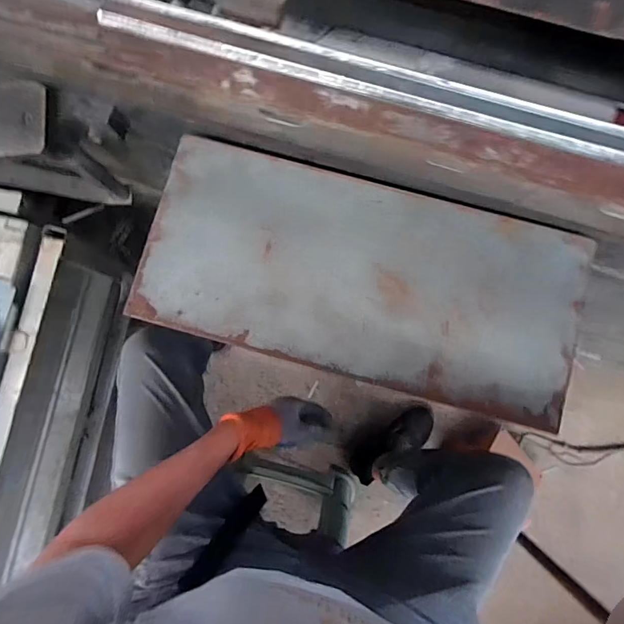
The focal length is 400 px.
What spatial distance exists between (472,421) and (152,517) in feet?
3.335

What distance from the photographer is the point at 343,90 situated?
0.382 meters

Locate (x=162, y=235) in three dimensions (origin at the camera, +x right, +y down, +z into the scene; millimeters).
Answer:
(-194, -100, 512)

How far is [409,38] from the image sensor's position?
583 mm

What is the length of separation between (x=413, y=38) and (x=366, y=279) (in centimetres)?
37.6

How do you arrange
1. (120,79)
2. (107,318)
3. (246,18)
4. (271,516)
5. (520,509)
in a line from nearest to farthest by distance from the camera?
1. (246,18)
2. (120,79)
3. (520,509)
4. (107,318)
5. (271,516)

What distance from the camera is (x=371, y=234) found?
506 millimetres

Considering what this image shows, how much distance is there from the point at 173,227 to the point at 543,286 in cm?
47.8

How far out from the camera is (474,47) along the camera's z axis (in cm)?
57.2

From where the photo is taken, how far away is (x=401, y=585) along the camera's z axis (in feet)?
1.943

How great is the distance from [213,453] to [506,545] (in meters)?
0.478

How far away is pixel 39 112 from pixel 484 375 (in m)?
0.672

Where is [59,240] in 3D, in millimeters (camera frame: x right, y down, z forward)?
(-468, -133, 730)

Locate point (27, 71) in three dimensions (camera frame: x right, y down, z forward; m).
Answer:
(-0.373, -0.315, 0.515)

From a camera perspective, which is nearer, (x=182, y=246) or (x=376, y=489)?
(x=182, y=246)

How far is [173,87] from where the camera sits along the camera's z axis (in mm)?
464

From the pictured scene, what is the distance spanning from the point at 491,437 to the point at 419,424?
200 millimetres

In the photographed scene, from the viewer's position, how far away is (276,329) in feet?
1.632

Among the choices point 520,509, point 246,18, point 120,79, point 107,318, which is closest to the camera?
point 246,18

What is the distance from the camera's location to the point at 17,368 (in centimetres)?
69.4

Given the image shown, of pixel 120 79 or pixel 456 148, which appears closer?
pixel 456 148

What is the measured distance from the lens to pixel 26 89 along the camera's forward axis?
20.55 inches

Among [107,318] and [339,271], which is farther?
[107,318]
